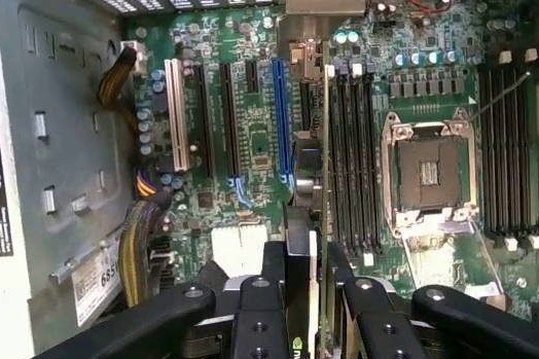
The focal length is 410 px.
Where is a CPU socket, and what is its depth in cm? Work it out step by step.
Location: (429, 157)
Edges: (426, 122), (433, 230)
Span in the image = √((433 − 426)² + (230 − 122)²) = 108 px
Physical span ≈ 8.6 cm
Distance = focal length × physical span ÷ span in the image = 410 × 8.6 ÷ 108 = 32.6 cm
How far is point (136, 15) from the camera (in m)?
0.318
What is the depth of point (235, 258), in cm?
32.5
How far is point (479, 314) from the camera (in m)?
0.093
